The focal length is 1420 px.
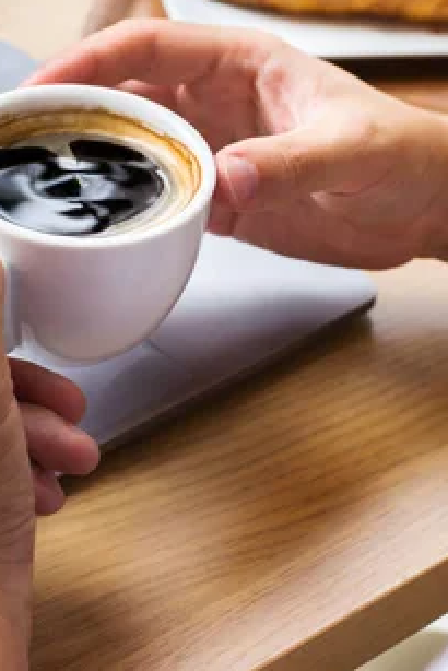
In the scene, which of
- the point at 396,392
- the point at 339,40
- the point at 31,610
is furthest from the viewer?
the point at 339,40

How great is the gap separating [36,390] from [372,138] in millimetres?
209

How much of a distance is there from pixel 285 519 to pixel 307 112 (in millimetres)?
207

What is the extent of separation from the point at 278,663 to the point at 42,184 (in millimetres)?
212

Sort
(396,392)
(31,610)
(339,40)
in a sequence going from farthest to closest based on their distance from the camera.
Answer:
(339,40), (396,392), (31,610)

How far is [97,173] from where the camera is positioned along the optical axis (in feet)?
1.96

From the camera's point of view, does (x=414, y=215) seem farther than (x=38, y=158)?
Yes

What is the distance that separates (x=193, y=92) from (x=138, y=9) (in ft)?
0.78

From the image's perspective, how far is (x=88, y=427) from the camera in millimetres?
618

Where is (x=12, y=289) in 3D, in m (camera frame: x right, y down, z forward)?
(-0.08, -0.02, 0.54)

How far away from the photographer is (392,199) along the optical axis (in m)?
0.69

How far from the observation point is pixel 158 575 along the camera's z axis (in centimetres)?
59

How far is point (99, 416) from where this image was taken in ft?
2.05

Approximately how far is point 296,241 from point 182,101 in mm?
105

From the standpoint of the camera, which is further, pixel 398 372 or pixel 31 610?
pixel 398 372

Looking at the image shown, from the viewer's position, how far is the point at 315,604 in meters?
0.58

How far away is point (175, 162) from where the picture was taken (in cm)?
60

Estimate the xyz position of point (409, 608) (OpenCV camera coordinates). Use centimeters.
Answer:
(8, 11, 60)

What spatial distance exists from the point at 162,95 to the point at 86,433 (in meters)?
0.23

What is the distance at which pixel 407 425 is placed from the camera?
663 millimetres

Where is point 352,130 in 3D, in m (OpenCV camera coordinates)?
(0.06, -0.10, 0.66)

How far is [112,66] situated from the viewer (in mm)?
695

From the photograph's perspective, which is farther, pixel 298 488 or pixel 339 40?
pixel 339 40
